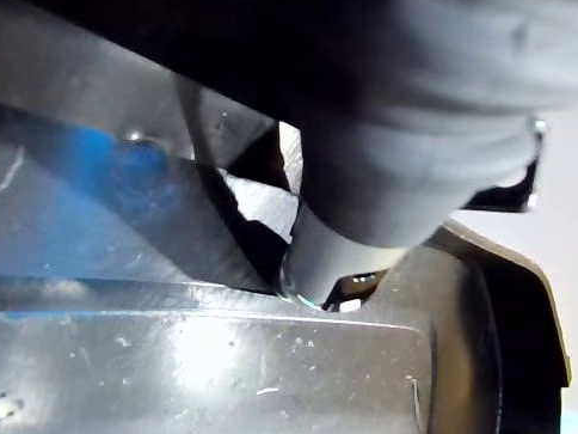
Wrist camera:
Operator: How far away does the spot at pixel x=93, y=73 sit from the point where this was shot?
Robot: 0.082 m.
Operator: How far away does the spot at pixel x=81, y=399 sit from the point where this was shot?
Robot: 0.093 m.
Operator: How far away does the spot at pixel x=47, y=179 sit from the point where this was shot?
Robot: 0.084 m.
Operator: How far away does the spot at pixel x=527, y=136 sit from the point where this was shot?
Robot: 0.062 m.
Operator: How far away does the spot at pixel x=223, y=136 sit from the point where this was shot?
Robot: 0.101 m.
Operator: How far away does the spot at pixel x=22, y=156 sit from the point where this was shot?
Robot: 0.081 m.
